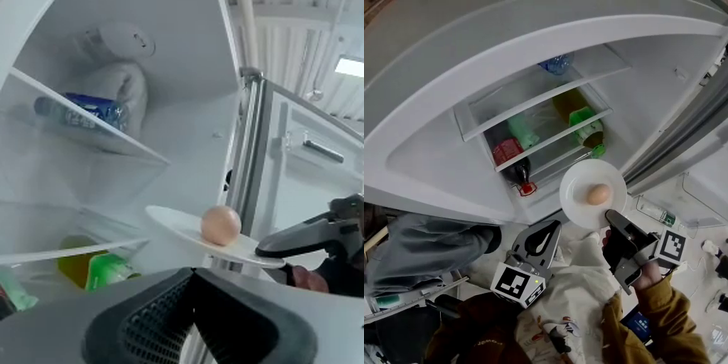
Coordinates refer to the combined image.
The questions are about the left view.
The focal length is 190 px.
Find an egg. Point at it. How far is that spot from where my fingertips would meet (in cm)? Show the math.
Where the fingertips would meet: at (208, 263), depth ≈ 11.0 cm
Egg: at (221, 224), depth ≈ 17.6 cm
Forward = object depth - fingertip depth = 17.6 - 11.0 = 6.6 cm
Right of the fingertips ≈ 1.7 cm
Down from the fingertips ≈ -0.7 cm
Distance = sqrt(forward^2 + right^2 + down^2) = sqrt(6.6^2 + 1.7^2 + (-0.7)^2) = 6.9 cm
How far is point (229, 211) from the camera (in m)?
0.183
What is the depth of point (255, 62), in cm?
176.5
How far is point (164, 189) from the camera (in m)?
0.478
